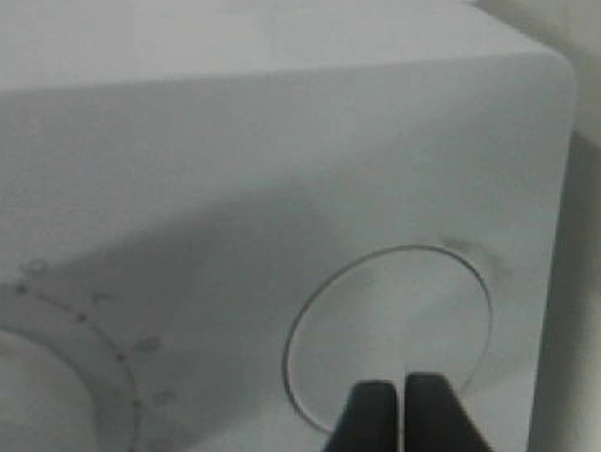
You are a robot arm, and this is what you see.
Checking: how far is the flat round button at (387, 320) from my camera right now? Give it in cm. Depth: 12.4 centimeters.
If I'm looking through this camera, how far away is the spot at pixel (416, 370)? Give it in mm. That's 130 millimeters.
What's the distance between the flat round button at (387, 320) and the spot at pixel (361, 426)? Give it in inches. Just about 1.0 inches.
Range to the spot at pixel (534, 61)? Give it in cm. It's about 11.7 centimeters away.
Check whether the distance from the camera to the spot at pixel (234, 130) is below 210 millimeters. yes
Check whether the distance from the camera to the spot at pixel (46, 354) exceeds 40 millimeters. yes
